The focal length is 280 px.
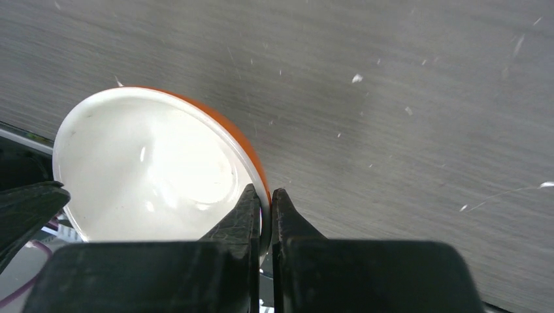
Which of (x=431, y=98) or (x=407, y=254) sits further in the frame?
(x=431, y=98)

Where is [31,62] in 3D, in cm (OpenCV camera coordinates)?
(-30.9, -12.5, 35.7)

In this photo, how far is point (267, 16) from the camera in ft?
0.99

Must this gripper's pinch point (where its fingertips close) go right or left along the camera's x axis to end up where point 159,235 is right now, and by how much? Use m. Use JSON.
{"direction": "left", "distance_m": 0.066}

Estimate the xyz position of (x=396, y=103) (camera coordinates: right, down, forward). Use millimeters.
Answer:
(130, -60, 299)

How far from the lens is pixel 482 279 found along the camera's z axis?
1.051 ft

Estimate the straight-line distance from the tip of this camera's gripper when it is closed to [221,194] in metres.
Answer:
0.04

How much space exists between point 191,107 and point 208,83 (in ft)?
0.75

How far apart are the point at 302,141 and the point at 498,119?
0.20m

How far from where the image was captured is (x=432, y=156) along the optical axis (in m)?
0.30

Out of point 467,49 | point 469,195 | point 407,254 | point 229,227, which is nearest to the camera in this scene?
point 407,254

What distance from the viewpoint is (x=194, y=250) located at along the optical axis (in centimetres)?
3.3

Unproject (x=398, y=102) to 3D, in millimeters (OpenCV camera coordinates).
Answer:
(133, -61, 298)

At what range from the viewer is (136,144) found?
0.16 meters

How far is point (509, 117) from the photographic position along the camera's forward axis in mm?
284

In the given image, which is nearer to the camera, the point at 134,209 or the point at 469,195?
the point at 134,209

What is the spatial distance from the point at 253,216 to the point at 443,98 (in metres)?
0.28

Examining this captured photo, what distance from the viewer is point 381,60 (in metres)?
0.29

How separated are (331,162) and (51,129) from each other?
368 millimetres

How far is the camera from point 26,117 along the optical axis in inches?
14.74

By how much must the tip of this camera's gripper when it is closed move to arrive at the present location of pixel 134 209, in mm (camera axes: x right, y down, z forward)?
(-80, 12, 18)

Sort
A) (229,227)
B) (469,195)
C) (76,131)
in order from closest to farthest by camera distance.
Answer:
(229,227) < (76,131) < (469,195)

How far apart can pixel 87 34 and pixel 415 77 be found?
0.38 m

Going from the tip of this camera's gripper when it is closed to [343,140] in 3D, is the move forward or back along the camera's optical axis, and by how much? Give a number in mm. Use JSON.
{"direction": "forward", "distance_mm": 166}

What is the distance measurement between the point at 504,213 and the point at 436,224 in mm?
69

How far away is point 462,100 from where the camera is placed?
0.944 ft
